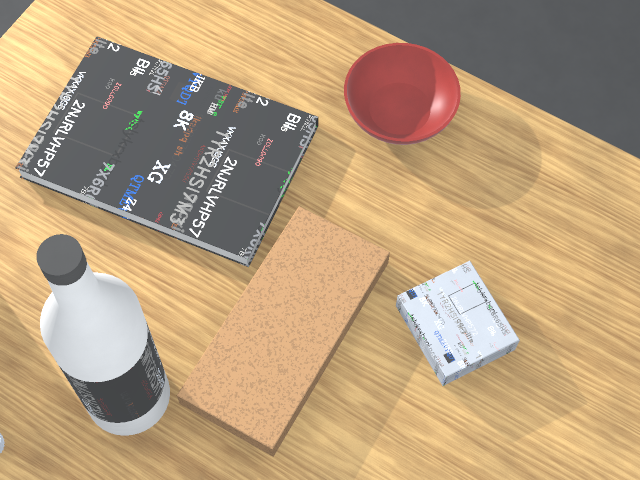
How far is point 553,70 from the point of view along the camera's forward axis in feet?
6.64

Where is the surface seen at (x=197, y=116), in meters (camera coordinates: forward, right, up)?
(1.106, -0.122, 0.123)

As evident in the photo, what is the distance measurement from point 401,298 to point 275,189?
166 mm

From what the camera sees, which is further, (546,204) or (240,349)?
(546,204)

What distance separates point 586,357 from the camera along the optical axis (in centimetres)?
102.0

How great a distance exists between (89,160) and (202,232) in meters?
0.14

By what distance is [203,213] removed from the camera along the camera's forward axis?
3.476 ft

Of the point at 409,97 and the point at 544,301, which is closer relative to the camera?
the point at 544,301

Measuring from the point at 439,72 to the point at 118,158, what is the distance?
33.4cm

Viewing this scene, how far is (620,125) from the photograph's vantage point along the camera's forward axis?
6.475ft

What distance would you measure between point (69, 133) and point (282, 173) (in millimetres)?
216

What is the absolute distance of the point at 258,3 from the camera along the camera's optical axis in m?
1.19

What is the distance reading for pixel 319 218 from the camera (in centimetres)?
105.0

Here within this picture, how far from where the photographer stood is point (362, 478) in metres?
0.97

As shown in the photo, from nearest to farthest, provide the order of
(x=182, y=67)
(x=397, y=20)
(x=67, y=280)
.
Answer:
(x=67, y=280) < (x=182, y=67) < (x=397, y=20)

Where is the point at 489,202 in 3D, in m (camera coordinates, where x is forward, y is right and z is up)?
(1.089, 0.166, 0.037)

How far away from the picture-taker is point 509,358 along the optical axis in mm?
1019
